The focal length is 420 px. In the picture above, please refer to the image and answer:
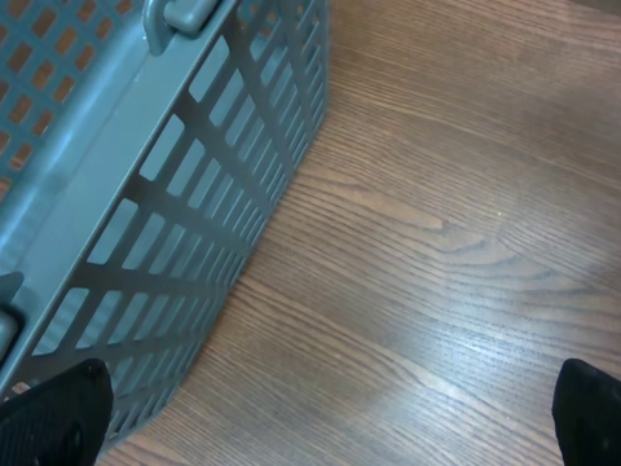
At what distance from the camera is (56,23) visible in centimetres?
36.6

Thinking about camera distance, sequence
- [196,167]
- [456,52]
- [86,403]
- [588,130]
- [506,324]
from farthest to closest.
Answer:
1. [456,52]
2. [588,130]
3. [506,324]
4. [196,167]
5. [86,403]

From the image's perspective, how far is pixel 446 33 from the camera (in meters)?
0.413

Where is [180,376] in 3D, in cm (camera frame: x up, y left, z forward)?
(-11.4, 10.3, 33.8)

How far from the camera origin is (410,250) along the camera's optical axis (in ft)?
1.221

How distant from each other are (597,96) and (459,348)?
0.871 feet

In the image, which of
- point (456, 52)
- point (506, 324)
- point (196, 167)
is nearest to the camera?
point (196, 167)

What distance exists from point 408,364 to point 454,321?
54 millimetres

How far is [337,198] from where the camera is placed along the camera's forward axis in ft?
1.288

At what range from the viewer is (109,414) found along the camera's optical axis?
9.8 centimetres

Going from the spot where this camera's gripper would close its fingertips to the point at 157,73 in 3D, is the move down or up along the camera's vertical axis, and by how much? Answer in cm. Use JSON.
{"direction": "up", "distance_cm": 8.5}

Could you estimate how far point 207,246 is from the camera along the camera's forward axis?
0.253 meters

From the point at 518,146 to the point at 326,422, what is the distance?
0.298 metres

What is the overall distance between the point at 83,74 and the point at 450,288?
1.293 feet

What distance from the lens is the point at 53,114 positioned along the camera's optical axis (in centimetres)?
39.8

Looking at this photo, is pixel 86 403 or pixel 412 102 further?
pixel 412 102

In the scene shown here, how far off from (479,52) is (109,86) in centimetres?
36.2

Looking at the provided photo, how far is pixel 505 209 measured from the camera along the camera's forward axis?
0.367 metres

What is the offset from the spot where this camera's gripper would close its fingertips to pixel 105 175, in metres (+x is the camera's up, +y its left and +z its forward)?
(0.052, 0.065, 0.034)

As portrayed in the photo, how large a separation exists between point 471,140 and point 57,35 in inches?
14.94

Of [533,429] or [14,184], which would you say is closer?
[533,429]

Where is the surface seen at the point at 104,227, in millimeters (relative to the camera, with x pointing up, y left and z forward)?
(2, 62, 129)

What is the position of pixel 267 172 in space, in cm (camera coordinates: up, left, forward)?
(4.2, 3.0, 29.5)

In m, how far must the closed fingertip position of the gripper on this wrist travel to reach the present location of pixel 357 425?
0.286

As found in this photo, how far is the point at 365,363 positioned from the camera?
35.8 centimetres

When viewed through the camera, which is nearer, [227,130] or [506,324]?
[227,130]

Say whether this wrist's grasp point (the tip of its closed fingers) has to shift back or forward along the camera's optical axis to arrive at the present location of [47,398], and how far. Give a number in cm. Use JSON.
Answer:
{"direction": "back", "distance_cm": 1.9}
